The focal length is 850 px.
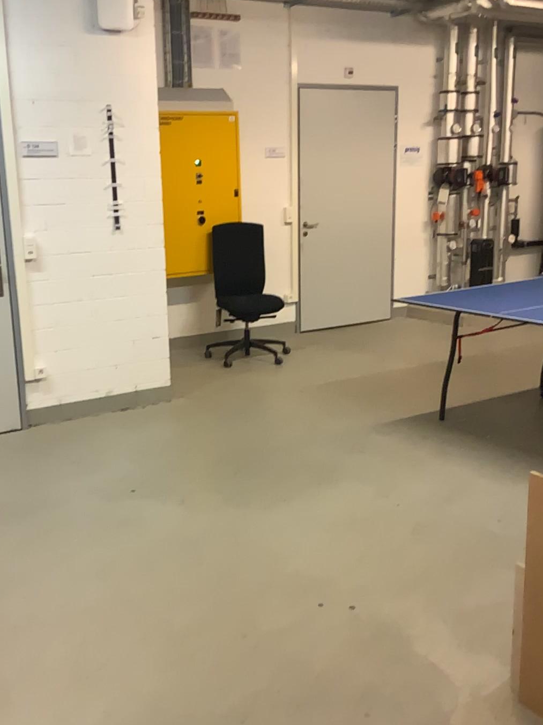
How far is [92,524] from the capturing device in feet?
12.4

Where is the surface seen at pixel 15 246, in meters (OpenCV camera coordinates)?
(-1.48, -0.67, 4.90)

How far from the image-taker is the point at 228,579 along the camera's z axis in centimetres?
325

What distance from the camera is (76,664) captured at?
2.70m

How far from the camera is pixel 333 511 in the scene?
3.87 m

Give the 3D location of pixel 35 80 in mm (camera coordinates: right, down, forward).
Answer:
(-1379, -1646, 4957)

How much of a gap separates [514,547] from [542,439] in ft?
4.61

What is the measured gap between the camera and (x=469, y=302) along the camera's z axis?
492cm

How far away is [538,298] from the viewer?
490 cm

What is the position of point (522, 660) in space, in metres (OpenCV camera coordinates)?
(0.71, 0.84, 2.43)

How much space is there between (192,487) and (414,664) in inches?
69.7

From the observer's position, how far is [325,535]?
3620mm

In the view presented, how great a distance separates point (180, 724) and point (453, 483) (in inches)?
84.9

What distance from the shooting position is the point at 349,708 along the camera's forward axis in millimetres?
2467

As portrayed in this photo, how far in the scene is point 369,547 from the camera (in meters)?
3.50
